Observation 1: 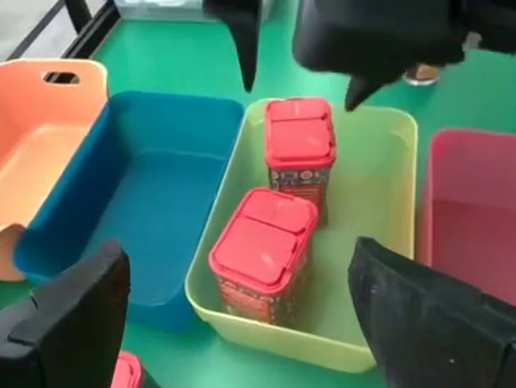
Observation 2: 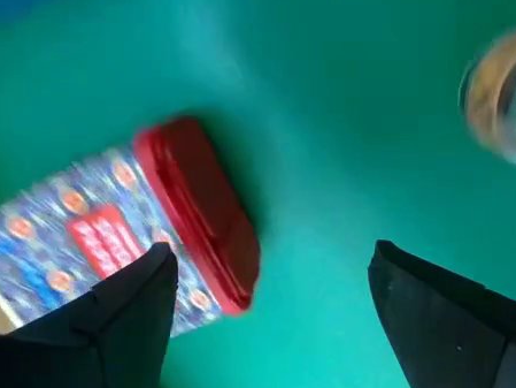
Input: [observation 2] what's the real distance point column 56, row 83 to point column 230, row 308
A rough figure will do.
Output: 11 centimetres.
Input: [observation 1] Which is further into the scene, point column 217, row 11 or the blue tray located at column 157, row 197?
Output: The blue tray located at column 157, row 197.
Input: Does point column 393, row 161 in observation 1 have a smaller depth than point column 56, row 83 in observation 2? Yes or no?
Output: No.
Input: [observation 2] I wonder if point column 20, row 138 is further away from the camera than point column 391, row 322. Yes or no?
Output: Yes.
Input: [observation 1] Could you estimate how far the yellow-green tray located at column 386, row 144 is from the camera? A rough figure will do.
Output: 38 centimetres.
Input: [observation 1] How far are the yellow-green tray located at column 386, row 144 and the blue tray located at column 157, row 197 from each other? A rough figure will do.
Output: 21 centimetres.
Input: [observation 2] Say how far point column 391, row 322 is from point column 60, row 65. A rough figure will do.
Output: 15 centimetres.
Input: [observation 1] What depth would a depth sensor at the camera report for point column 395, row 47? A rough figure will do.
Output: 16 centimetres.
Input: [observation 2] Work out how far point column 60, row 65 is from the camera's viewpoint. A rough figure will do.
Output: 15 centimetres.
